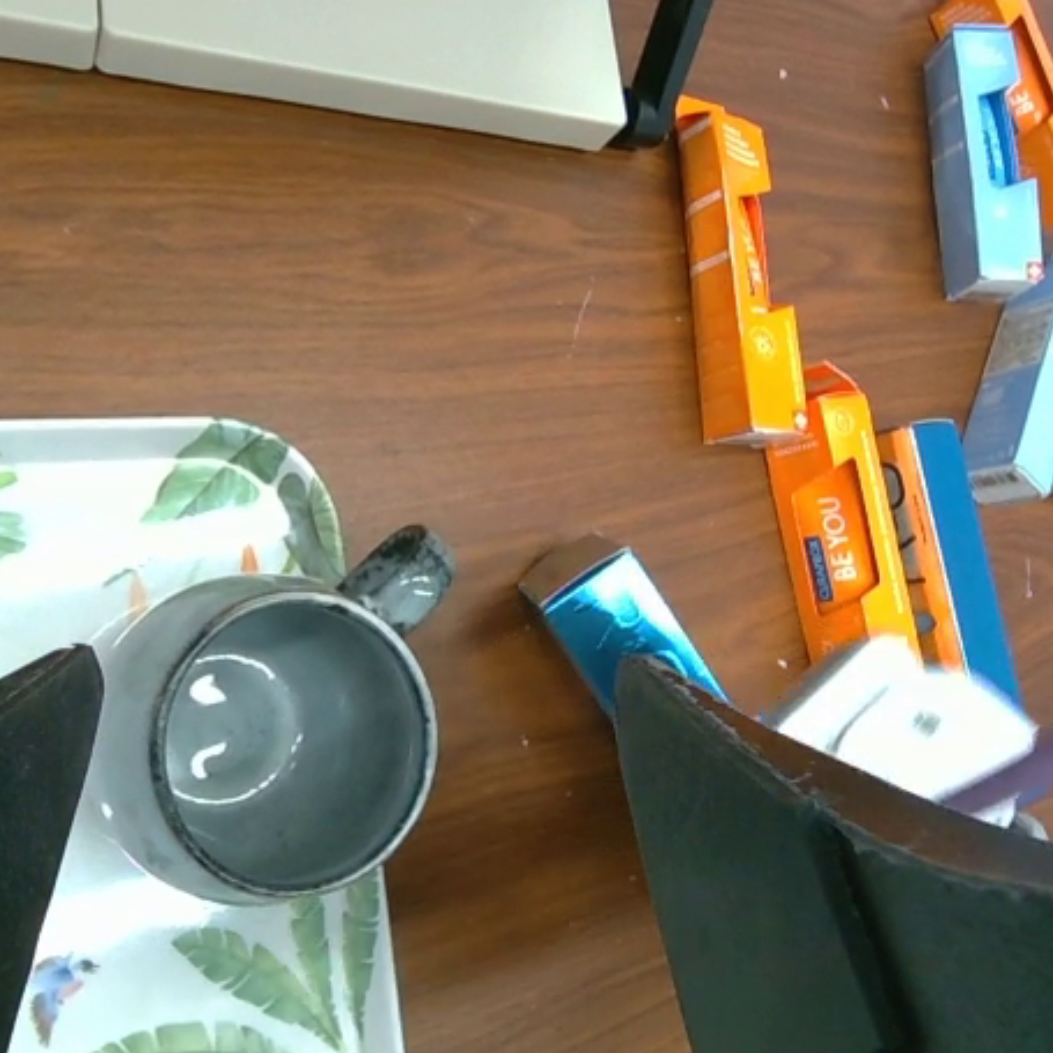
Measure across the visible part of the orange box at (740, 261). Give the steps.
True span ≈ 16.3 cm
Edge pixels: (728, 115), (756, 445)
Span in the image = √((756 − 728)² + (445 − 115)²) = 331 px
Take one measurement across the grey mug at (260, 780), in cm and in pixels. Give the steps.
True span ≈ 8.3 cm
Edge pixels: (250, 903), (278, 578)
Span in the image = √((278 − 250)² + (903 − 578)²) = 326 px
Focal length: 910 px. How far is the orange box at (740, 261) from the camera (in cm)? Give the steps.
Depth = focal length × true span / span in the image = 910 × 16.3 / 331 = 44.8 cm
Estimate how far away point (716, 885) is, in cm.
10.0
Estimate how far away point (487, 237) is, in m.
0.400
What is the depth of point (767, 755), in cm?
9.6
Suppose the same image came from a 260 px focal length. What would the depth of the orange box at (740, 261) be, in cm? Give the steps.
Depth = focal length × true span / span in the image = 260 × 16.3 / 331 = 12.8 cm
